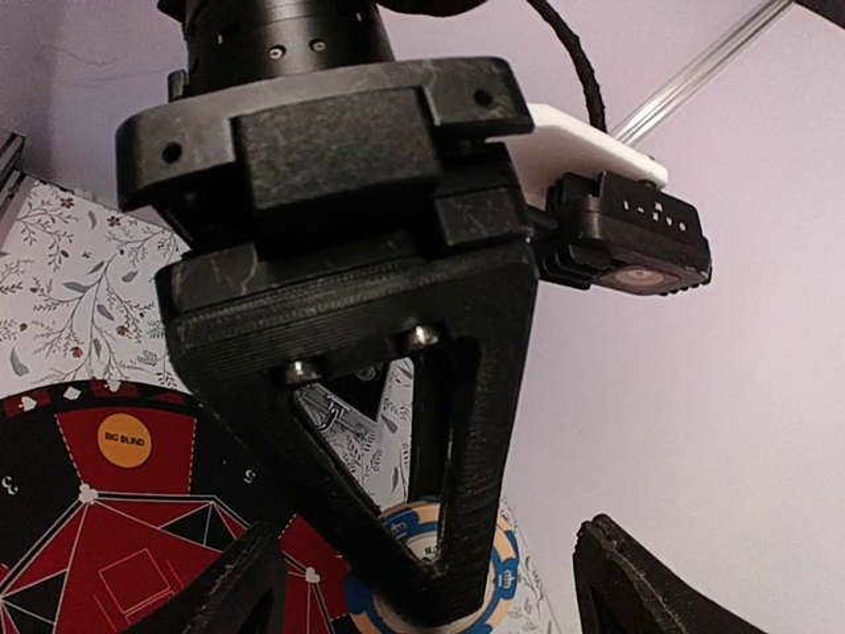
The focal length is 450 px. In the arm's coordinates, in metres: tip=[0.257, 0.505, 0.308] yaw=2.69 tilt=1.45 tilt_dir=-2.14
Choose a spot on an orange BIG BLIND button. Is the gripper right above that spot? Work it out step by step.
Orange BIG BLIND button: pixel (124, 441)
Going straight down, the gripper lands at: (430, 544)
Offset right in the picture ≈ -0.076 m
Offset up in the picture ≈ 0.147 m
Picture right, in the arm's axes = (cos(yaw), sin(yaw)) = (cos(2.69), sin(2.69)) = (-0.900, 0.436)
Picture up, in the arm's axes = (-sin(yaw), cos(yaw)) = (-0.436, -0.900)
Move = offset right × picture right + offset up × picture up = -0.076 × (-0.900, 0.436) + 0.147 × (-0.436, -0.900) = (0.004, -0.165) m
New position = tip + move = (0.257, 0.505) + (0.004, -0.165) = (0.261, 0.340) m
Distance to move = √(0.004² + (-0.165)²) = 0.165 m
Lined up (within 0.02 m)? 0.165 ≥ 0.02, so no
